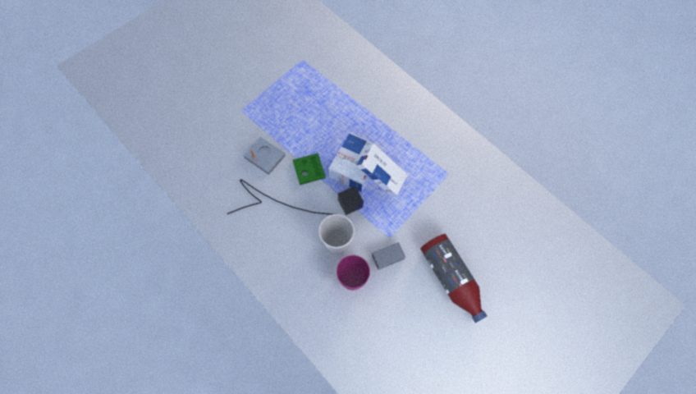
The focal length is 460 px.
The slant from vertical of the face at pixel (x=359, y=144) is 90°.
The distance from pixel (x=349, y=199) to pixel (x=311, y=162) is 5.8 inches.
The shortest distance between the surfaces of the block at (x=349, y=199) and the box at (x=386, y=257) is 4.4 inches.
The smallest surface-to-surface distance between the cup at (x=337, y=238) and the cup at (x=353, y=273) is 0.8 inches.
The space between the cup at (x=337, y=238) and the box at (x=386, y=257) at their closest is 2.1 inches.
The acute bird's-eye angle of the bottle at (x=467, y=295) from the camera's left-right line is 62°.
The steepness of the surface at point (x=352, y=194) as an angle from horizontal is 0°.
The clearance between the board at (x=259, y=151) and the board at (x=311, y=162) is 1.0 inches.
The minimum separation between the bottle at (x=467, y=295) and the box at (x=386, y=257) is 1.4 inches.
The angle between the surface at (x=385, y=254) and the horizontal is 0°.
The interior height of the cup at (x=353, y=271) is 2.1 inches.
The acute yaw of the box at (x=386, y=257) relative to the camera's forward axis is 66°.
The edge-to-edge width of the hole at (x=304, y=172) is 0.6 inches.
